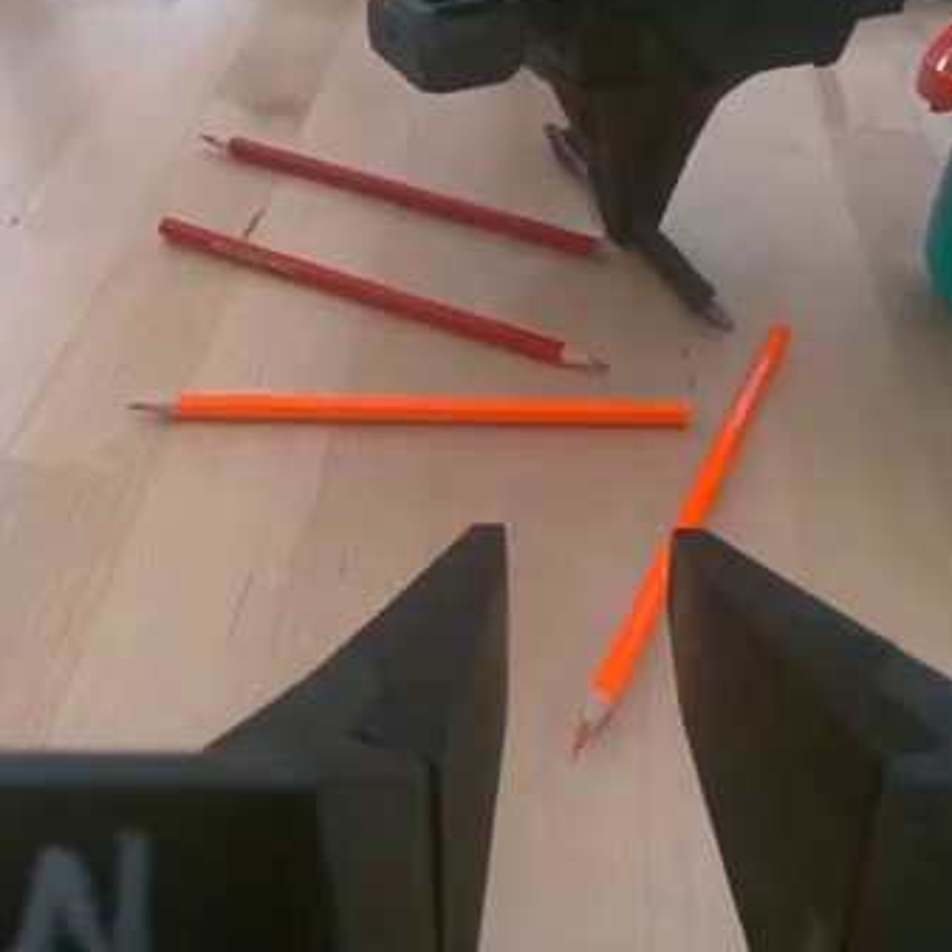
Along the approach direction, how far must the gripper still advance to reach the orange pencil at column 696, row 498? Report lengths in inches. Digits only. 5.9
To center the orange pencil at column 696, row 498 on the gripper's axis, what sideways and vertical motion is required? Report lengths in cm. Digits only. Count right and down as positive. 4.7, 5.5
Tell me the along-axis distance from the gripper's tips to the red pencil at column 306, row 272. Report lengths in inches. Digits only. 9.2
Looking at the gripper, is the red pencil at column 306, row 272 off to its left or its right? left
